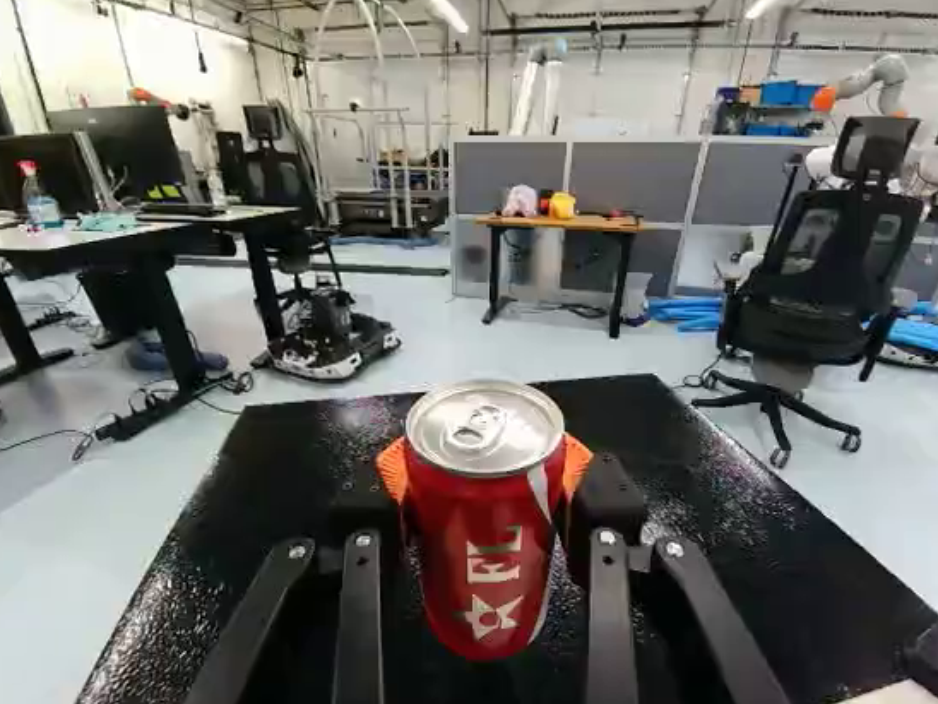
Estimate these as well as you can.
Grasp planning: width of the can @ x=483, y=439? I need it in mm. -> Somewhere near 50 mm.
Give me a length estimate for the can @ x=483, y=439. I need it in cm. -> It measures roughly 11.5 cm.
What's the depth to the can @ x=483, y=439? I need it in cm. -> 13.9 cm.
